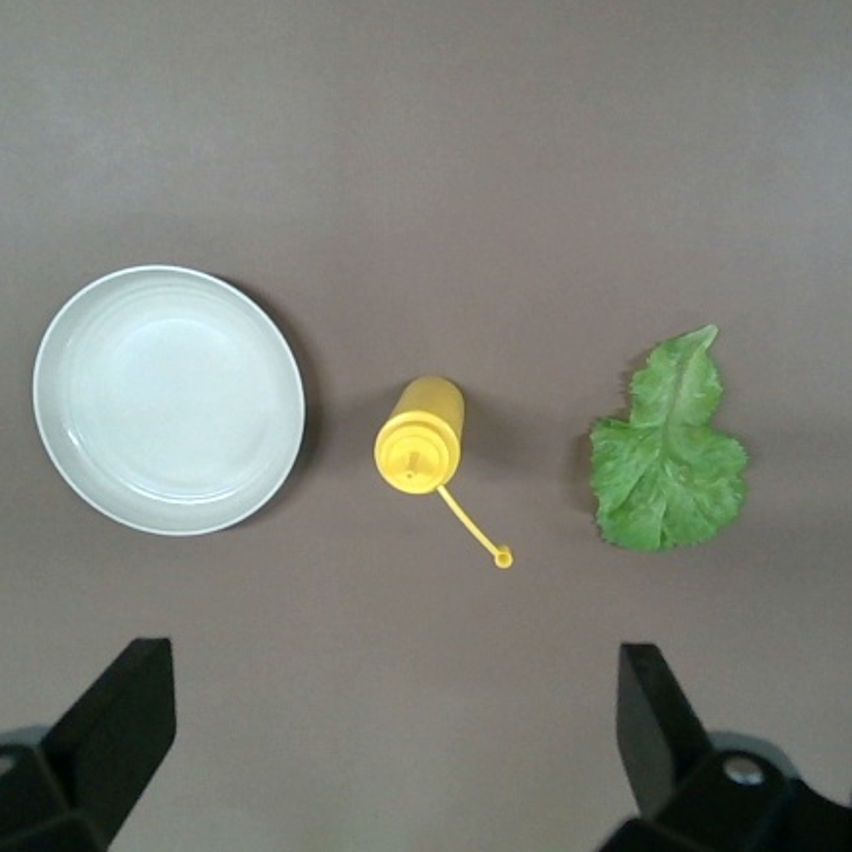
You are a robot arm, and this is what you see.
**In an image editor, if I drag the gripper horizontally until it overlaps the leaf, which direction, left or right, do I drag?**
right

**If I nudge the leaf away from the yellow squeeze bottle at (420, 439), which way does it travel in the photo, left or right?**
right

